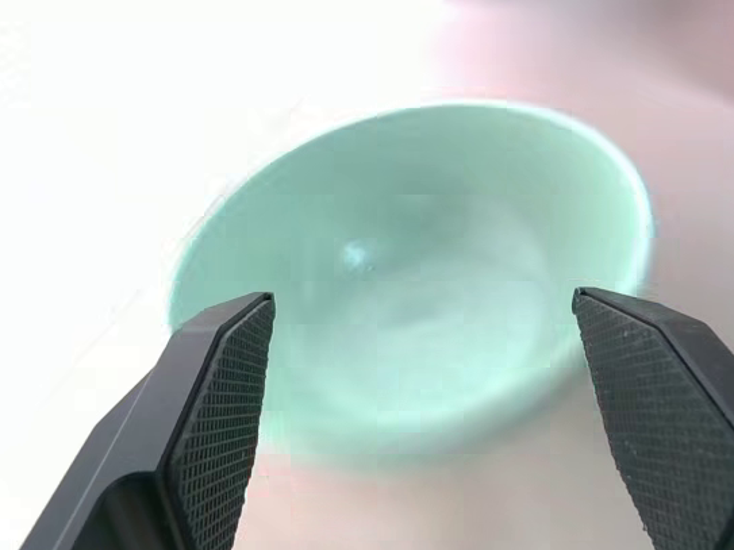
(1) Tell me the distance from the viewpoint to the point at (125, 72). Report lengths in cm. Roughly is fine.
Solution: 41 cm.
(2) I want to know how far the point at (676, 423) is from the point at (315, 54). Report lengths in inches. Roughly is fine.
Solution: 12 in.
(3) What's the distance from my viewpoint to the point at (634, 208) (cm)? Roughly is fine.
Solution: 14 cm.
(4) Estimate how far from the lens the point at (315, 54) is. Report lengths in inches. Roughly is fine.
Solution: 13 in.
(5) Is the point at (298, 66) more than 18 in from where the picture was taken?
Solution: No.
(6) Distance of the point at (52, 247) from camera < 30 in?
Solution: Yes.
